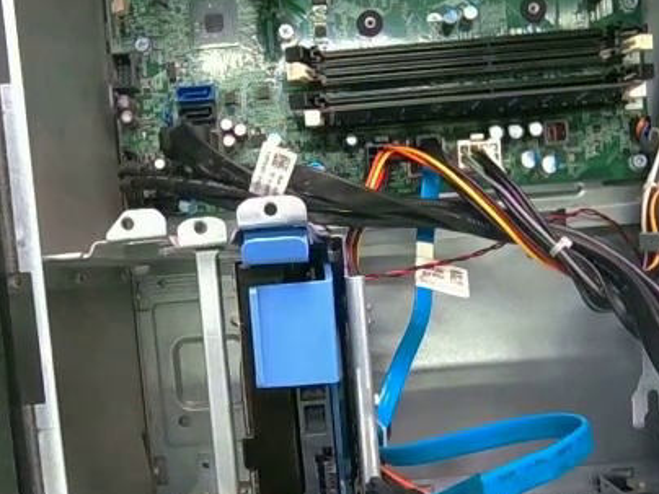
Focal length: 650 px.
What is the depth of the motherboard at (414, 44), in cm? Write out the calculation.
Physical size ≈ 24.0 cm
Edge pixels: (110, 44), (648, 44)
Size in pixels = 648 - 110 = 538 px
Depth = focal length × physical size / size in pixels = 650 × 24.0 / 538 = 29.0 cm
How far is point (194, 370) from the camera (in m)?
0.320
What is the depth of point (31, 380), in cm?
15.5
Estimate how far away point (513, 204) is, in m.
0.250
